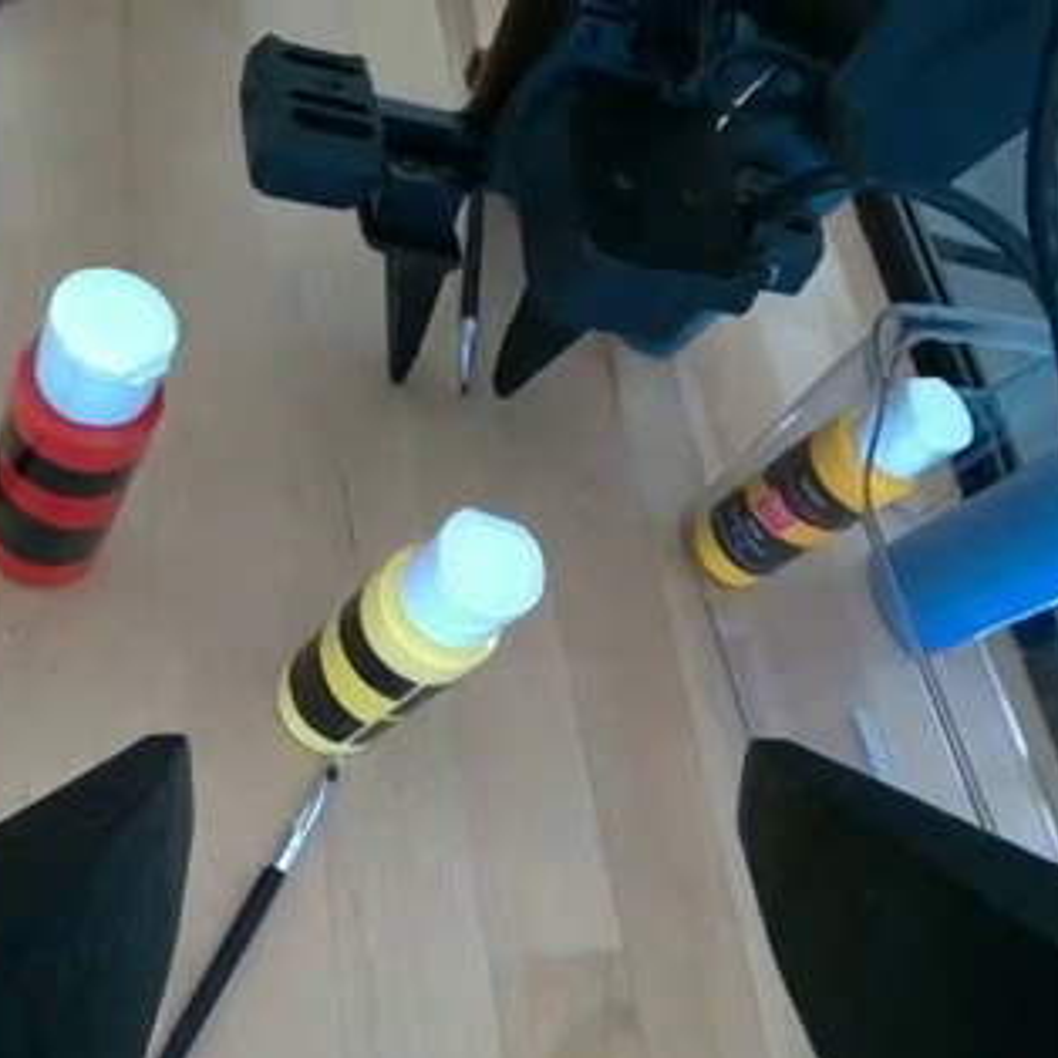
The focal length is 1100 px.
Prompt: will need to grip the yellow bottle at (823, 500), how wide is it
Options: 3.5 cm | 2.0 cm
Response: 3.5 cm

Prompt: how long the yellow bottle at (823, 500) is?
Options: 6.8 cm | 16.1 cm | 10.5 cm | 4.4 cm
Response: 10.5 cm

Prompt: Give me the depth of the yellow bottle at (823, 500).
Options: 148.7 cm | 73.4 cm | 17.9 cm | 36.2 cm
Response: 36.2 cm

